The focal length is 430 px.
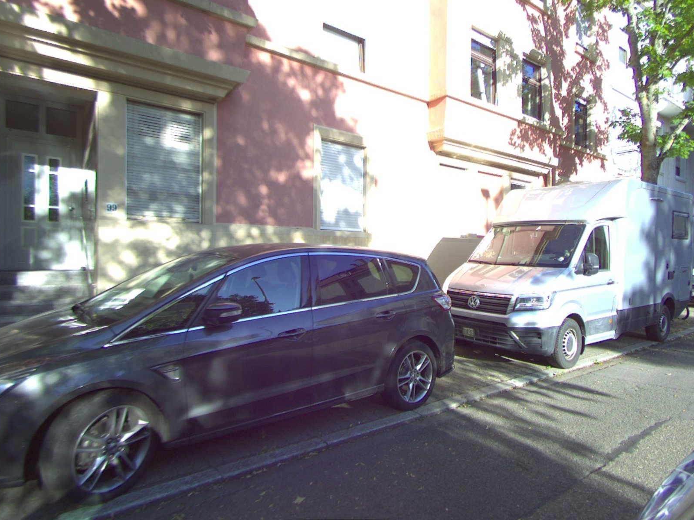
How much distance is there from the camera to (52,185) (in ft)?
24.3

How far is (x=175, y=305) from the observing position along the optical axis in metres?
2.97

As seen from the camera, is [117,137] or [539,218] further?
[539,218]

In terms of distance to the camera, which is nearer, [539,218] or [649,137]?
[539,218]

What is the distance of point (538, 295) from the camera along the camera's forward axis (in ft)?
19.3

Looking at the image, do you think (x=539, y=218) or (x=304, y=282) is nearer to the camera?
(x=304, y=282)

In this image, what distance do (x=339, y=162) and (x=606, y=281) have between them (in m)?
5.15

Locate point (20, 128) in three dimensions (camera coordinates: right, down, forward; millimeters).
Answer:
(-5476, -2125, 7135)

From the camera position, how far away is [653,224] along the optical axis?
7.56 meters

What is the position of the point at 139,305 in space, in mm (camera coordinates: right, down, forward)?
(-1481, 312, 3062)

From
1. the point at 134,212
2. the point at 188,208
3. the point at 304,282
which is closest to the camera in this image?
the point at 304,282

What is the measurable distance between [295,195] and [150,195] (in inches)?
98.3

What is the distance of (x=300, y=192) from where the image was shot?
26.4 ft

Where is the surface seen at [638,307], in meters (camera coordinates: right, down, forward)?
(4.97, 0.77, 7.41)

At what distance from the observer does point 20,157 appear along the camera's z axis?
7138mm

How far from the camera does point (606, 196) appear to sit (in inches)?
268

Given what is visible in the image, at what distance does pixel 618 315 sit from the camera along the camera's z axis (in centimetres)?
693

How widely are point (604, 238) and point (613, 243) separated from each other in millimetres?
166

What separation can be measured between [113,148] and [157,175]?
27.4 inches

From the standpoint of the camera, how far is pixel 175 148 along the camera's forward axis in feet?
22.3

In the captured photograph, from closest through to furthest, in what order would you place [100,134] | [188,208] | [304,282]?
1. [304,282]
2. [100,134]
3. [188,208]

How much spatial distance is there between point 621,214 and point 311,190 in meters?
5.26

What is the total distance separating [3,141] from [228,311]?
17.6 ft
